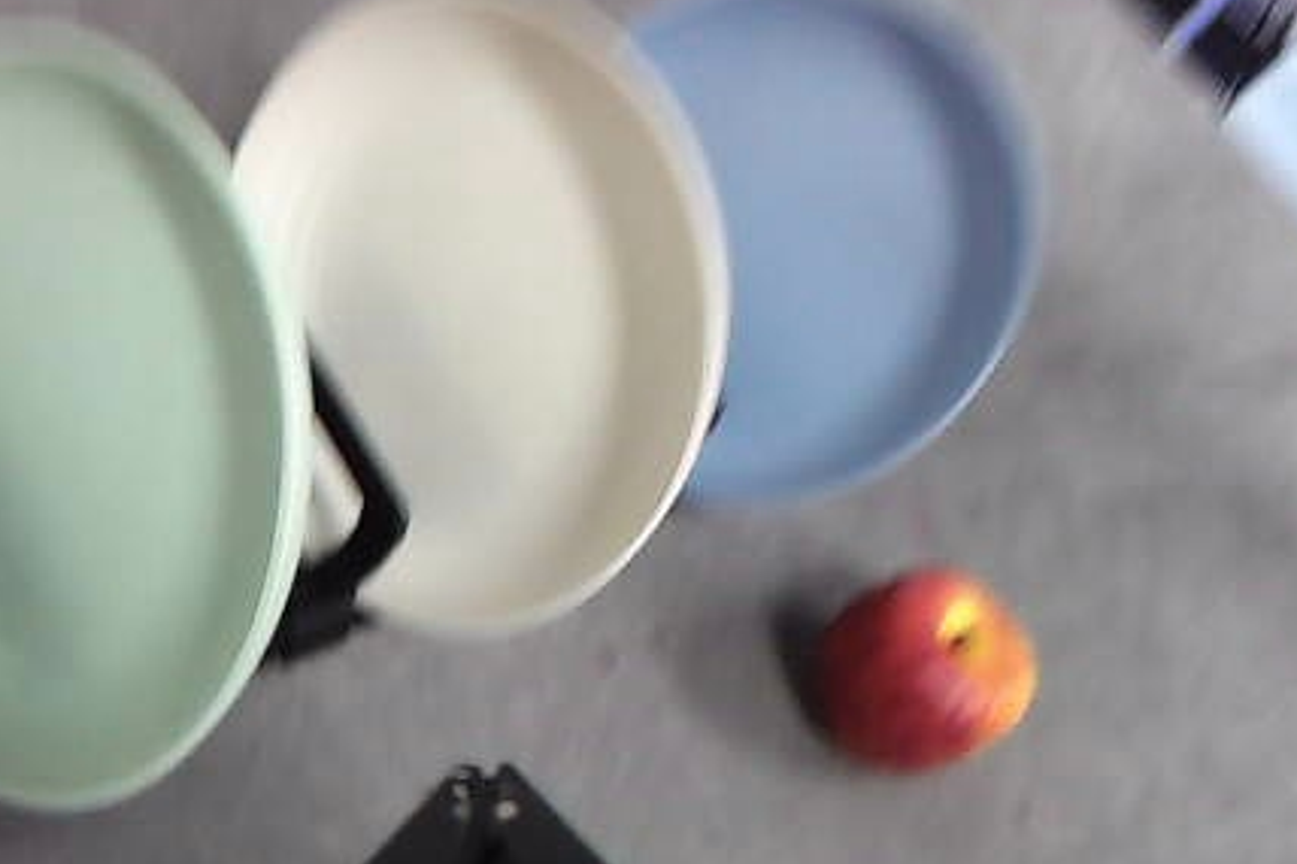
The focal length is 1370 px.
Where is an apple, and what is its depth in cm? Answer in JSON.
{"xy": [928, 668], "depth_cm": 48.6}
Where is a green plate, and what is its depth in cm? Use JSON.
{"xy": [59, 359], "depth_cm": 35.6}
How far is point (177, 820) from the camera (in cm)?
42.3
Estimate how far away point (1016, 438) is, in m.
0.649
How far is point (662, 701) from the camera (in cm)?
50.9
